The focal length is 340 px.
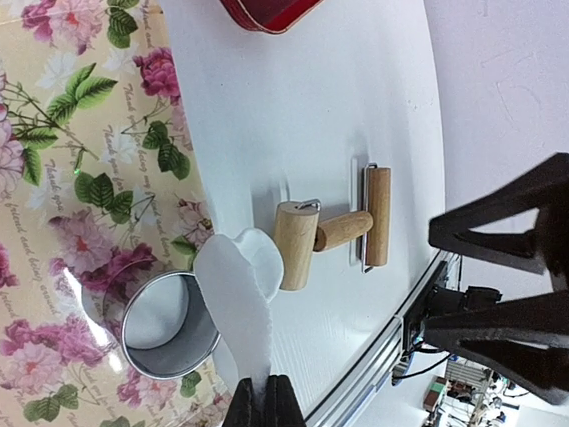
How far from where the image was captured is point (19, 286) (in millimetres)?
127

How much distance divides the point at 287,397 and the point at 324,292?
0.255 m

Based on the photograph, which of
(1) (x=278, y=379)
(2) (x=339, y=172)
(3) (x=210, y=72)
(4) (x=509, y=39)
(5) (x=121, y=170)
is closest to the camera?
(1) (x=278, y=379)

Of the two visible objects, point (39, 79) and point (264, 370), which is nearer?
point (264, 370)

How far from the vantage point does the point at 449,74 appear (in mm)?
542

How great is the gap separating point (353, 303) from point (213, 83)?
28.2cm

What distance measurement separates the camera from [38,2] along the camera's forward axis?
111 millimetres

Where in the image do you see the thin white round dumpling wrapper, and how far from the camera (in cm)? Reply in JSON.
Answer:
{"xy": [158, 319], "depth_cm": 18.9}

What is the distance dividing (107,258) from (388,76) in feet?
1.226

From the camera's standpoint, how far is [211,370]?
22.8 centimetres

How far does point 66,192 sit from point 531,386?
0.229 meters

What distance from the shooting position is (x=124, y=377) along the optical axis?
0.174 meters

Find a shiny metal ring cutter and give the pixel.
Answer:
(168, 366)

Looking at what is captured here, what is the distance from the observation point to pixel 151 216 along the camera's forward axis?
0.599 ft

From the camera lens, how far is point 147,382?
0.186m

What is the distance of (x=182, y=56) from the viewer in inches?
7.38

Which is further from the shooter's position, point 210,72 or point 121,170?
point 210,72

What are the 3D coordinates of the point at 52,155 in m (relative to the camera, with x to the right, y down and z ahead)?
(-0.111, -0.029, 0.136)

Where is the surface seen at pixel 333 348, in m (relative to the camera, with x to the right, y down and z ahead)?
(0.056, 0.150, 0.358)

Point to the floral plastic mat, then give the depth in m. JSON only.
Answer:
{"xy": [13, 184], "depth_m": 0.123}
